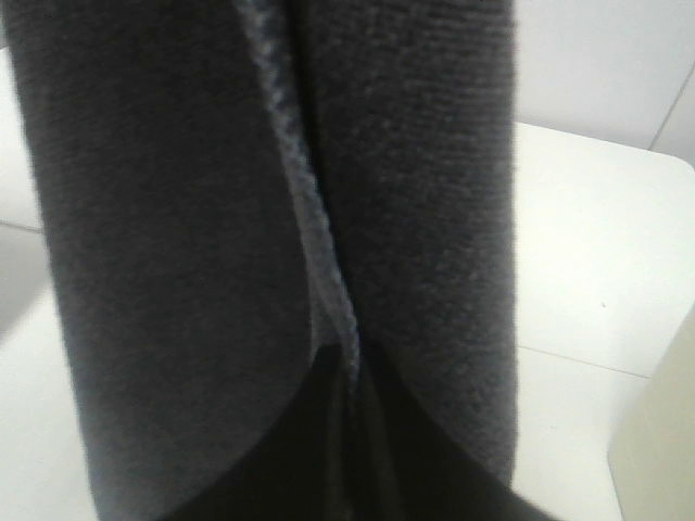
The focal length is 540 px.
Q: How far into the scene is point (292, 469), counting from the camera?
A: about 7.1 centimeters
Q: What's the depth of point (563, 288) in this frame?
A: about 55.8 centimeters
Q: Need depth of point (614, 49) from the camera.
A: about 78.5 centimeters
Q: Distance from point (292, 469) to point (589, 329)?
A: about 50.6 centimeters
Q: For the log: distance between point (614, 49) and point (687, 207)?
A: about 24.7 centimeters
